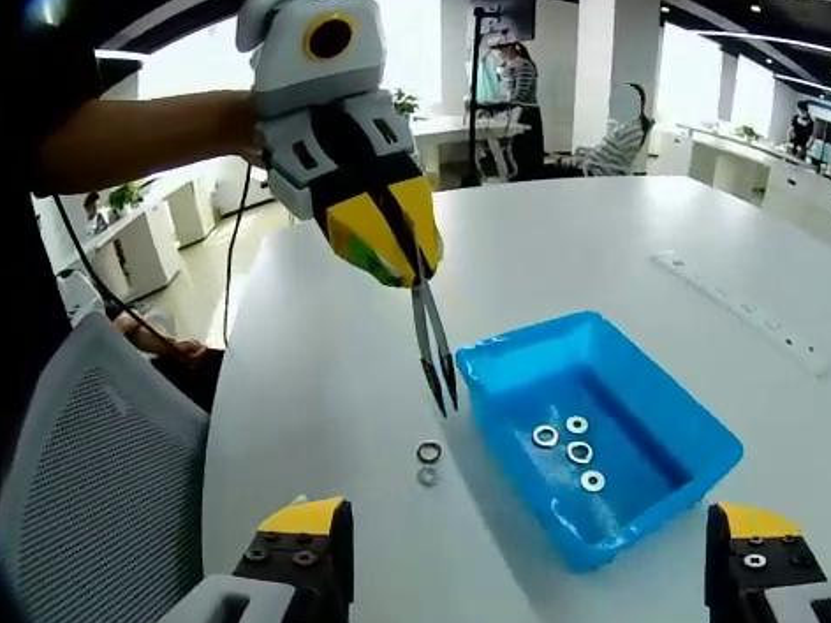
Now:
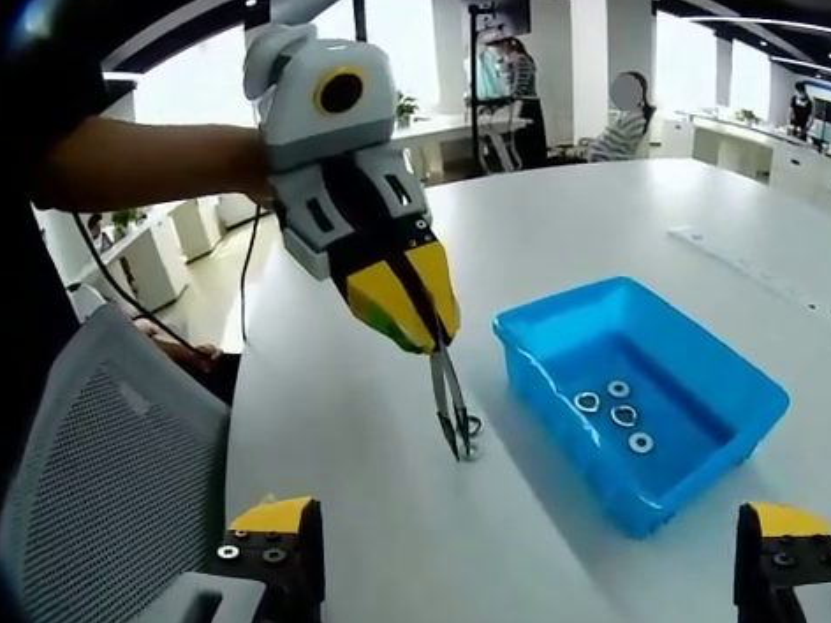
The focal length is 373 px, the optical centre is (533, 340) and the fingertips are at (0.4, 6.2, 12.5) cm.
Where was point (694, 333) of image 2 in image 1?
[656, 375]
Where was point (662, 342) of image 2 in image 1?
[625, 380]
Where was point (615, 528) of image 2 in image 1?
[563, 564]
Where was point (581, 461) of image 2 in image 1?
[532, 497]
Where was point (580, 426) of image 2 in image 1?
[532, 462]
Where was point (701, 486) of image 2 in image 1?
[649, 528]
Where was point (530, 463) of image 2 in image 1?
[485, 494]
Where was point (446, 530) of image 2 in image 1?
[403, 553]
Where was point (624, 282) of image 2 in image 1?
[592, 317]
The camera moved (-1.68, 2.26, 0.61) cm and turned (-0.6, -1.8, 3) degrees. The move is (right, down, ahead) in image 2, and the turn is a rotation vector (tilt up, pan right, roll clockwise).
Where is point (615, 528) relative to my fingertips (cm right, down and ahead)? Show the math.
Match in image 1: (563, 564)
Lens distortion: too large to triangulate
Estimated depth ≈ 18.3 cm
Right of the camera ≈ 4.5 cm
Down from the camera ≈ 10.4 cm
Offset = (right, down, depth) − fingertips = (4.5, 10.4, 18.3) − (0.4, 6.2, 12.5) = (4.1, 4.2, 5.8) cm
Between the fingers? no
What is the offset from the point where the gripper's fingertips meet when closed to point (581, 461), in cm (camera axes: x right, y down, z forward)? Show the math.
Match in image 1: (532, 497)
Lens distortion: too large to triangulate
Estimated depth ≈ 20.1 cm
Right of the camera ≈ 2.7 cm
Down from the camera ≈ 6.8 cm
Offset = (right, down, depth) − fingertips = (2.7, 6.8, 20.1) − (0.4, 6.2, 12.5) = (2.3, 0.6, 7.6) cm
Between the fingers? no
